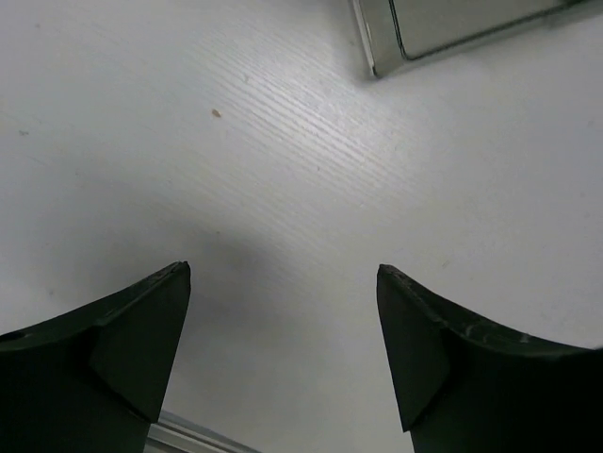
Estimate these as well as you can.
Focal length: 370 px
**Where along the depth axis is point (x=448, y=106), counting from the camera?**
26.1 cm

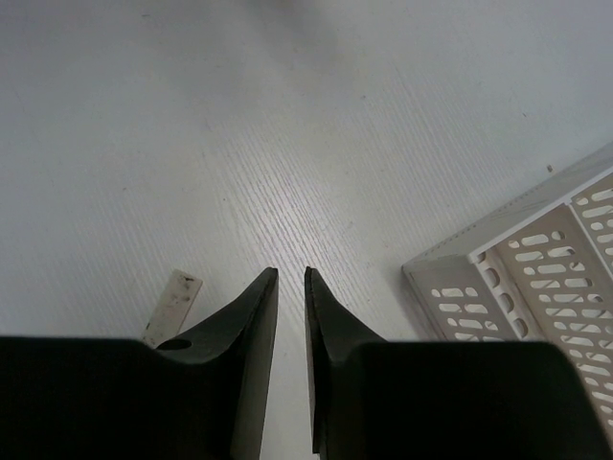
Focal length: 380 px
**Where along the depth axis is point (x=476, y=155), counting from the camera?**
33.3 cm

